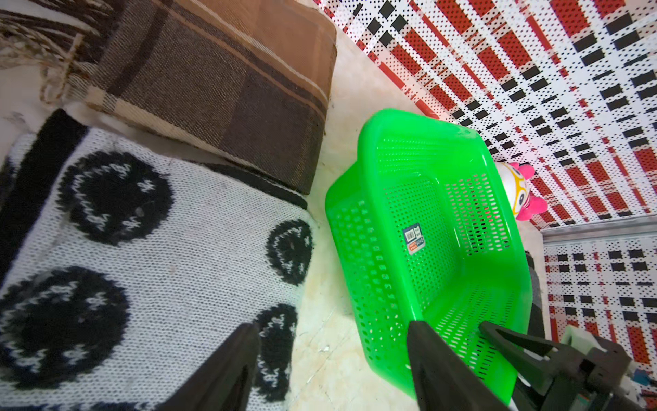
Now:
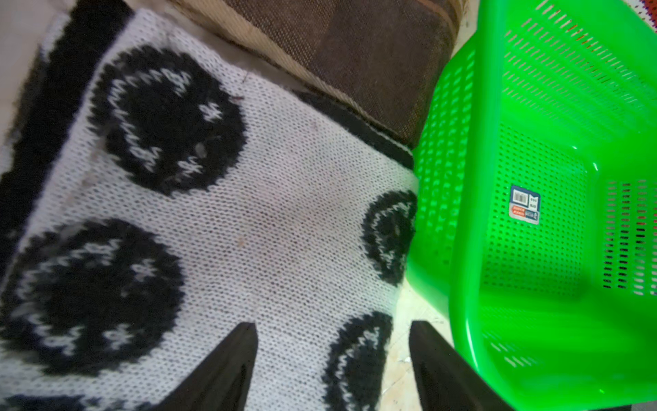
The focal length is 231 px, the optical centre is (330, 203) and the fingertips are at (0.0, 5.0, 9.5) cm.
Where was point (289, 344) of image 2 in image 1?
[215, 337]
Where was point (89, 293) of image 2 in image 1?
[53, 322]
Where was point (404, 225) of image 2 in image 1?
[298, 242]
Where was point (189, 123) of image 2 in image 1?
[130, 195]
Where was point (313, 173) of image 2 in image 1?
[226, 216]
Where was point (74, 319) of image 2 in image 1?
[41, 343]
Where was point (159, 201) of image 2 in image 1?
[109, 250]
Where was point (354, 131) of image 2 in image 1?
[254, 185]
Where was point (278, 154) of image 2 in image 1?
[198, 207]
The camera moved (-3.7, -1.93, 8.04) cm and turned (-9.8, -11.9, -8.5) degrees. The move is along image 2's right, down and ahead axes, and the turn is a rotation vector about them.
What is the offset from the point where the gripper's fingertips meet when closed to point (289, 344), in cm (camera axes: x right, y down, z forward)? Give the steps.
Match in image 1: (215, 337)
Lens distortion: small
With the camera's turn undone = (215, 337) rotated by (9.8, 11.9, 8.5) degrees = (263, 269)
Parallax in y = 269 − 344 = -75 px
Pixels from centre = 269 − 203 = 66 px
Depth = (focal length × move down − pixels from centre × move ahead) / parallax = (231 × (-1.93) − 66 × 8.04) / (-75) = (-445.83 − 530.64) / (-75) = -976.47 / (-75) = 13.0 cm
Right of the camera ≈ -2.3 cm
Down from the camera ≈ 7.5 cm
Offset = (right, down, depth) − fingertips = (-2.3, 7.5, 13.0) − (0.0, 5.0, 9.5) = (-2.3, 2.5, 3.5) cm
Would closing now pinch that exact spot? no
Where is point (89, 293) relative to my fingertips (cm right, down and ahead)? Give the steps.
Match in image 1: (53, 322)
Lens distortion: small
With the camera's turn undone = (53, 322) rotated by (9.8, 11.9, 8.5) degrees = (149, 230)
Parallax in y = 230 − 293 = -63 px
Pixels from centre = 230 − 203 = 27 px
Depth = (focal length × move down − pixels from centre × move ahead) / parallax = (231 × (-1.93) − 27 × 8.04) / (-63) = (-445.83 − 217.08) / (-63) = -662.91 / (-63) = 10.5 cm
Right of the camera ≈ -11.0 cm
Down from the camera ≈ 3.8 cm
Offset = (right, down, depth) − fingertips = (-11.0, 3.8, 10.5) − (0.0, 5.0, 9.5) = (-11.0, -1.2, 1.0) cm
Would closing now pinch that exact spot? no
